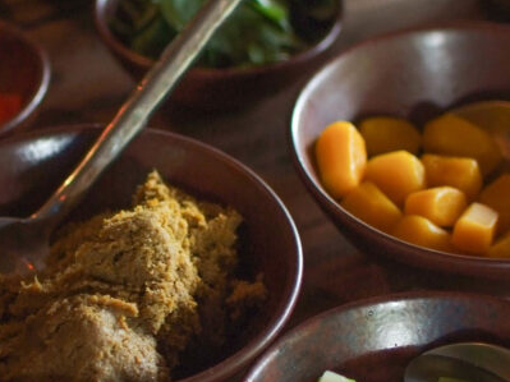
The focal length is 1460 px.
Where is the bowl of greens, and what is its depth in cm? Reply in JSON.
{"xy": [246, 35], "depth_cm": 65.6}
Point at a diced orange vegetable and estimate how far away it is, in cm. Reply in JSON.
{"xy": [340, 157], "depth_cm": 58.0}
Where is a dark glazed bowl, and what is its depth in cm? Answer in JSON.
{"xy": [21, 196], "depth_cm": 58.4}
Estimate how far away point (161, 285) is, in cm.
52.4
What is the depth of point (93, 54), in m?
0.725
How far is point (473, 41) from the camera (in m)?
0.623
